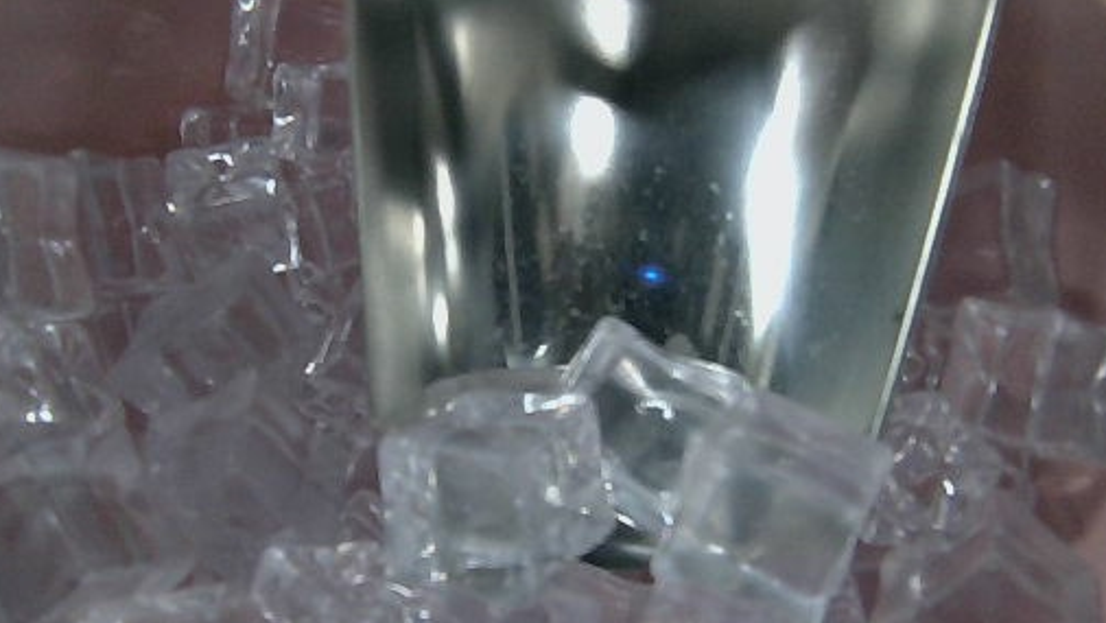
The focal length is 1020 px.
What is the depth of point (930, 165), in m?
0.138
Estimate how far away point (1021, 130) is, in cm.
18.7
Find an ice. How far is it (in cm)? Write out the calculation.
Position in the image: (1056, 383)
Edge pixels: (1028, 453), (1063, 311)
Apparent size = sqrt((1063 - 1028)**2 + (453 - 311)**2) = 146 px
Physical size ~ 2.4 cm
Depth = focal length * physical size / apparent size = 1020 * 2.4 / 146 = 16.8 cm
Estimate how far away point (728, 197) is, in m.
0.145
